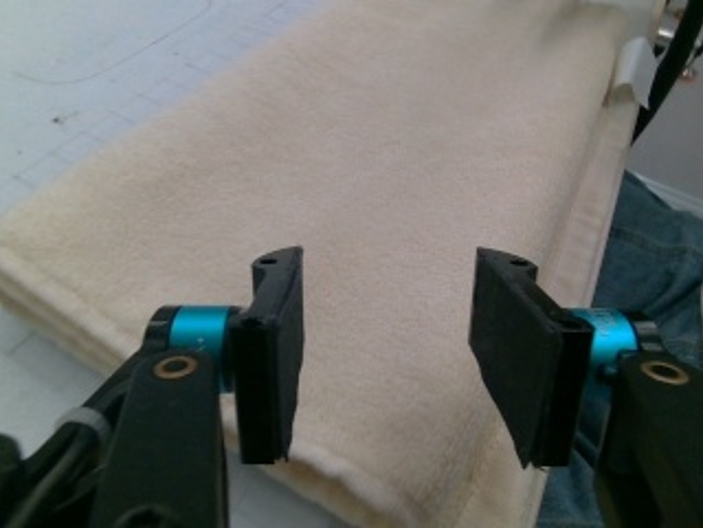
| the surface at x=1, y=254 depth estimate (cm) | 16 |
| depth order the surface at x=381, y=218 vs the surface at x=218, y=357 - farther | surface at x=381, y=218 |
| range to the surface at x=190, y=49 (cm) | 29 |
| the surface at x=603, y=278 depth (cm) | 33 |
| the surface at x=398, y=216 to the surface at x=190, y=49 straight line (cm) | 19 |
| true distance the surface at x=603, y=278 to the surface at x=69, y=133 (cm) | 33 |
